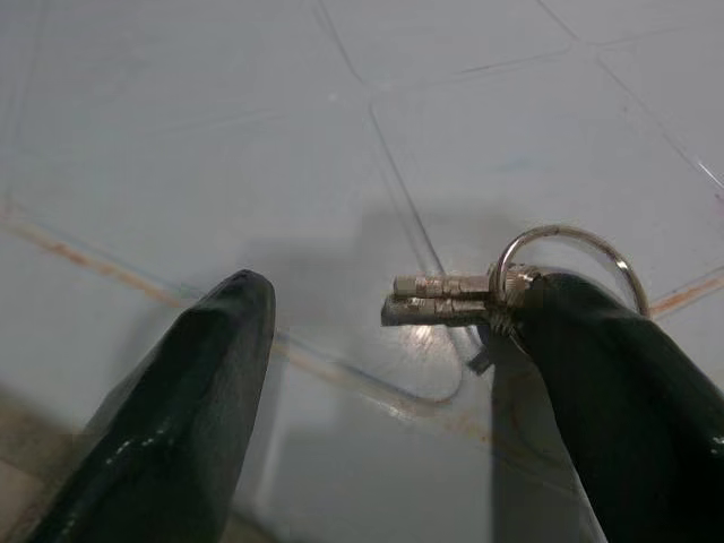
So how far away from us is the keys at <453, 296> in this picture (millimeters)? Its depth is about 113 mm.
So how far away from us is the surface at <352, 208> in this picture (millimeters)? Its depth is about 129 mm.
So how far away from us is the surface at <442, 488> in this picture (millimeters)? Its depth is about 90 mm.
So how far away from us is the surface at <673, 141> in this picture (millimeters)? Its depth is about 154 mm.
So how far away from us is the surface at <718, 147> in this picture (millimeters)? Its depth is about 153 mm.
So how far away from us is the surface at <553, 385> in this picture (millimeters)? Its depth is about 82 mm.
